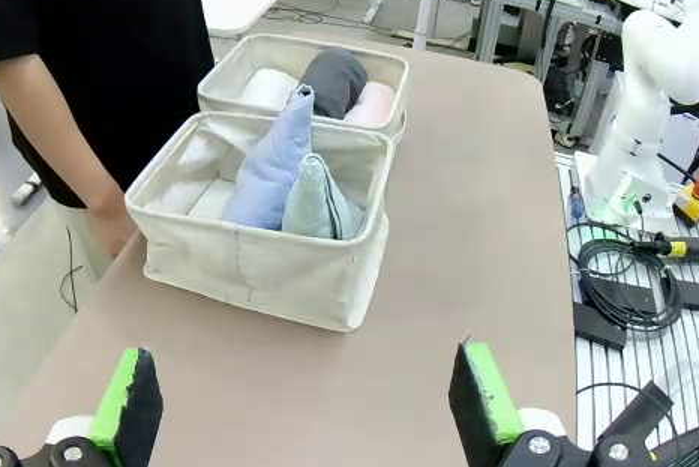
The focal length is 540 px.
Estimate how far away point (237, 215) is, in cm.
62.6
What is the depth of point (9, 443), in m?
0.485
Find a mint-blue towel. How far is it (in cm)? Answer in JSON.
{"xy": [320, 203], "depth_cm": 53.5}
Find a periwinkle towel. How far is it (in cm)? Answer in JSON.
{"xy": [272, 165], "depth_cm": 62.9}
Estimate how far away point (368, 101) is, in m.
0.825
